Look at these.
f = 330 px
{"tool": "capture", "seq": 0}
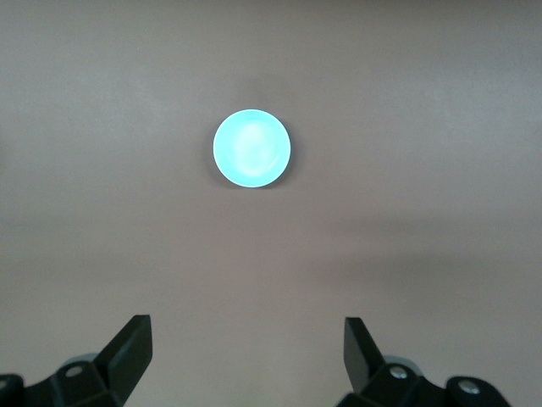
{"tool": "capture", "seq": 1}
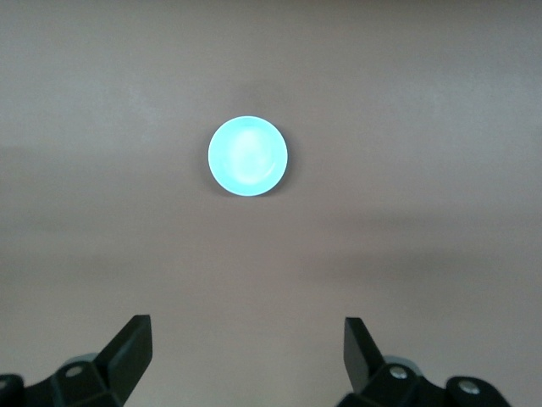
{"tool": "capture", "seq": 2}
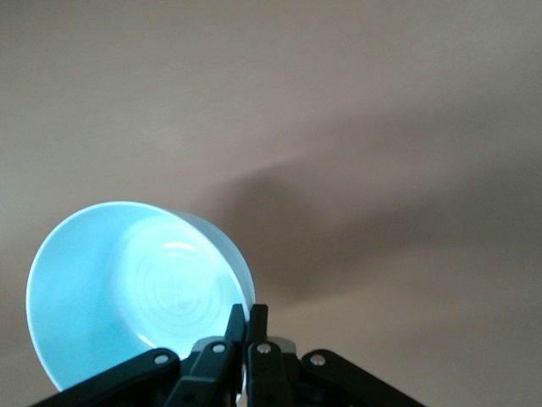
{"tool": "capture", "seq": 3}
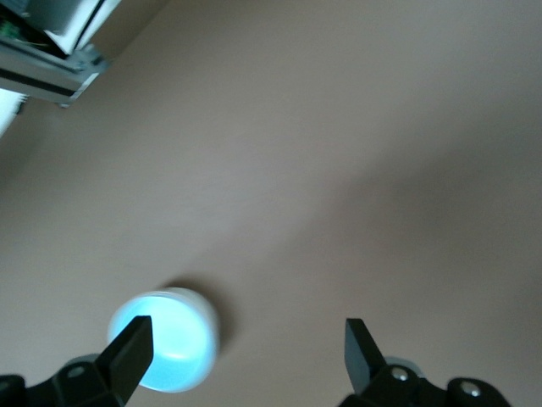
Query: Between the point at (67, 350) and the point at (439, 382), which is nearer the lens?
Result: The point at (439, 382), it seems.
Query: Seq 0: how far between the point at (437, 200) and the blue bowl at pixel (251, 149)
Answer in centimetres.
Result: Roughly 33.1 centimetres in a straight line.
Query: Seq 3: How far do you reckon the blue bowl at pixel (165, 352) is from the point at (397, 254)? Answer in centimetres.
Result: Somewhere around 31.4 centimetres.
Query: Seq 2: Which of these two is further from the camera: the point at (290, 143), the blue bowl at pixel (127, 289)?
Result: the point at (290, 143)
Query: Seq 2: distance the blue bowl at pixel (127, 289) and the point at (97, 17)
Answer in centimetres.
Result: Just about 20.6 centimetres.
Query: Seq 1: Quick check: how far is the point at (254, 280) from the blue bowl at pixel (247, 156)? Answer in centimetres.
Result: 21.4 centimetres or so.
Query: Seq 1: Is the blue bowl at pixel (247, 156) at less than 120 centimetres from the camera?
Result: yes
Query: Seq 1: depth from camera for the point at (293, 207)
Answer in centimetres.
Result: That's 55.2 centimetres.
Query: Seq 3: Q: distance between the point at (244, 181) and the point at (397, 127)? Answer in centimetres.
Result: The distance is about 19.1 centimetres.
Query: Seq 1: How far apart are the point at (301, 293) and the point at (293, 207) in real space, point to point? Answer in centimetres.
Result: About 15.5 centimetres, straight-line.
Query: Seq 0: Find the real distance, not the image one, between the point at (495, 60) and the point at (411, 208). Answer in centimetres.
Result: Approximately 27.3 centimetres.
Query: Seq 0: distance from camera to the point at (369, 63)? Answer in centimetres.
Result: Roughly 52.8 centimetres from the viewpoint.
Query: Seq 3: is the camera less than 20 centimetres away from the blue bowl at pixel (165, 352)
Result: no
